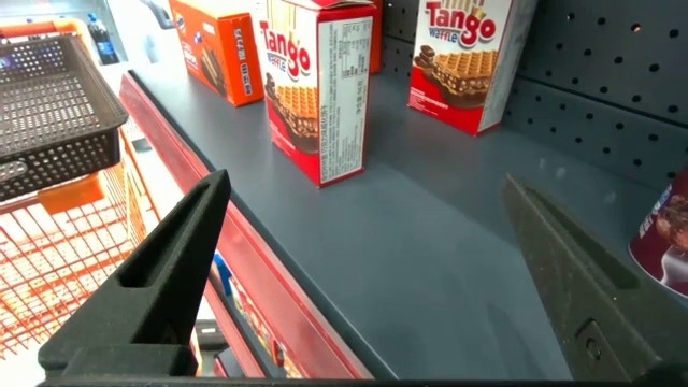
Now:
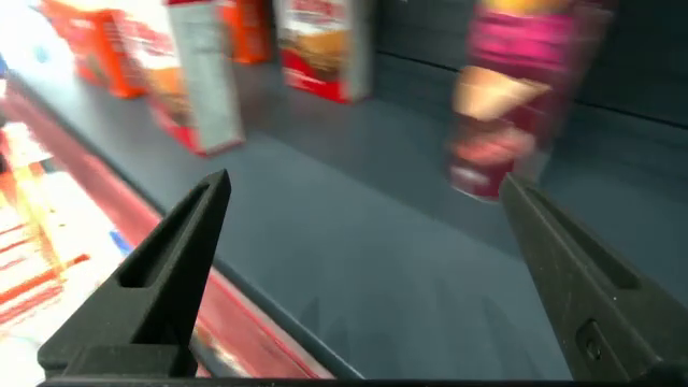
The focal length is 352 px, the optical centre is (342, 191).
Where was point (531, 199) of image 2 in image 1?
on the gripper
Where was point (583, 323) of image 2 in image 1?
on the gripper
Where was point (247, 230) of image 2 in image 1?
[383, 293]
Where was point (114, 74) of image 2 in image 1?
[233, 82]
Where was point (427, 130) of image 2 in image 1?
[583, 180]
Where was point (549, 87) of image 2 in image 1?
out of view
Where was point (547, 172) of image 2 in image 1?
out of view
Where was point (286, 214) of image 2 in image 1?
[427, 277]
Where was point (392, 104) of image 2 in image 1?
[532, 140]
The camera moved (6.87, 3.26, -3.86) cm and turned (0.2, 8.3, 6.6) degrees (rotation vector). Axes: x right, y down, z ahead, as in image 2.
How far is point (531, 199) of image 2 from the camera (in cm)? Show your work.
Same point in image 1: it moves with the camera, so can't triangulate
Depth ~ 10.4 cm
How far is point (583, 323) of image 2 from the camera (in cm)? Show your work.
Same point in image 1: it moves with the camera, so can't triangulate
Depth ~ 8.0 cm
